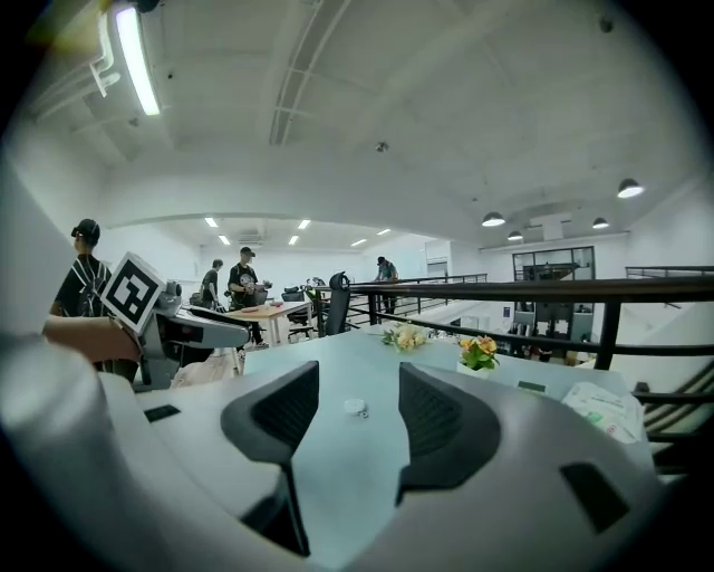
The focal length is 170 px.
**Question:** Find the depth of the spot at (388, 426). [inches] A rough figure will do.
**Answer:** 12 inches

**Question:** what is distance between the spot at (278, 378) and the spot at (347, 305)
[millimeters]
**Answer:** 1229 millimeters

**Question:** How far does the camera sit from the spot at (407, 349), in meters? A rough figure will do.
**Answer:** 0.66 meters

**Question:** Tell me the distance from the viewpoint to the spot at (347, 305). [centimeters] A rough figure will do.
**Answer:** 129 centimeters

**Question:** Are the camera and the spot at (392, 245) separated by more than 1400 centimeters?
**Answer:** no

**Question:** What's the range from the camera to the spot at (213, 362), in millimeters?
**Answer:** 2071 millimeters

